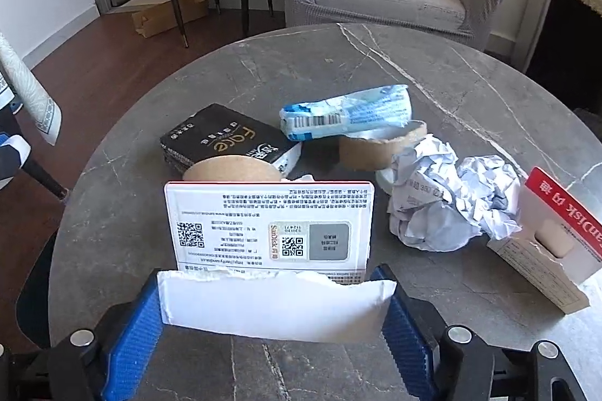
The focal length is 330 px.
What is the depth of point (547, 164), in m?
0.200
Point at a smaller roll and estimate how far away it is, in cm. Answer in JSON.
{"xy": [220, 169], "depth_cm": 16.1}
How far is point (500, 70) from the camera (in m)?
0.287
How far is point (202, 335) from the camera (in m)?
0.147
